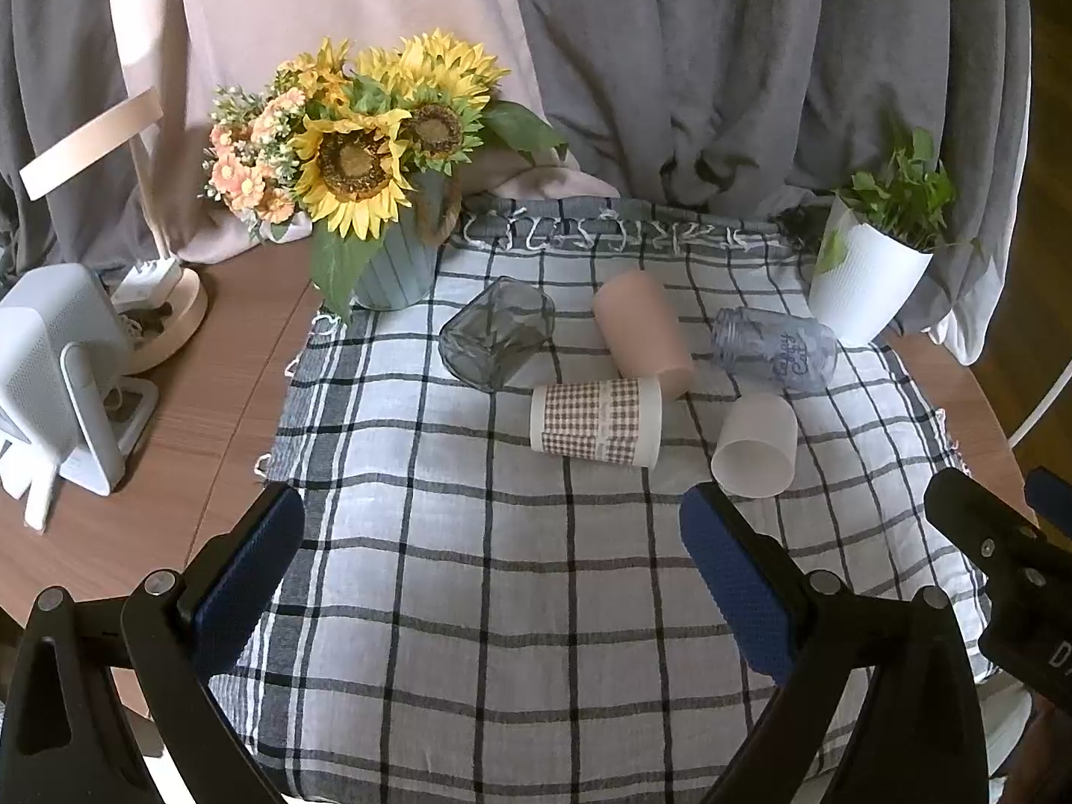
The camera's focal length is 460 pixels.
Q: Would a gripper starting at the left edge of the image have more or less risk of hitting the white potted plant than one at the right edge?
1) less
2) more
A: 1)
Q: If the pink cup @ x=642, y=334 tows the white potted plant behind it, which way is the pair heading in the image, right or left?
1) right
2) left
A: 2)
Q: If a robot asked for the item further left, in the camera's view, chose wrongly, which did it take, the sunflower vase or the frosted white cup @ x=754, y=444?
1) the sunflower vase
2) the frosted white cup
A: 2)
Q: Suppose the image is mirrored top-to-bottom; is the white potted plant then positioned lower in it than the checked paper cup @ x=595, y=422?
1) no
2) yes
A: 2)
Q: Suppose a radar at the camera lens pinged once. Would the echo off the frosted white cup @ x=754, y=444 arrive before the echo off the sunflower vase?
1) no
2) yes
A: 2)
